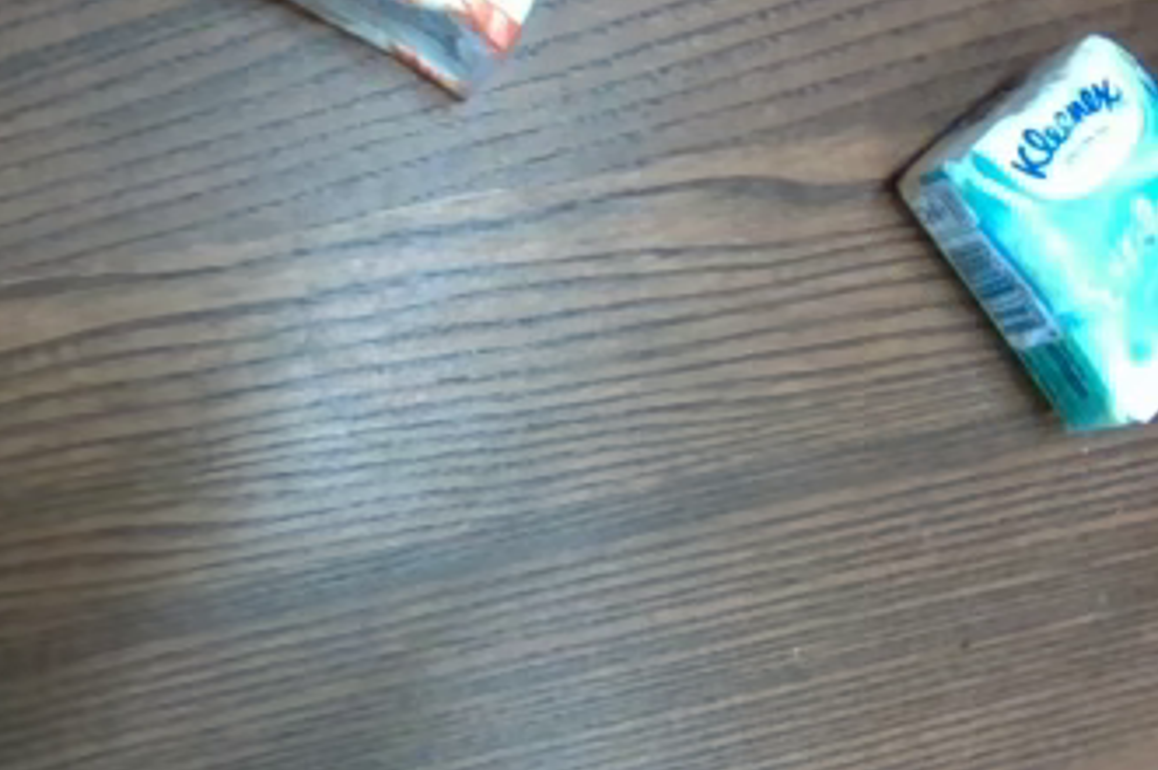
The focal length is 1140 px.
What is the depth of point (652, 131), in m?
0.257
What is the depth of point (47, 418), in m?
0.240
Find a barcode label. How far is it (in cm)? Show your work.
Location: (995, 281)
Edges: (925, 186), (1041, 344)
Apparent size = √((1041 - 925)² + (344 - 186)²) = 196 px
Physical size ≈ 4.5 cm
Distance = focal length × physical size / apparent size = 1140 × 4.5 / 196 = 26.2 cm
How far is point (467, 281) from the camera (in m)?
0.252
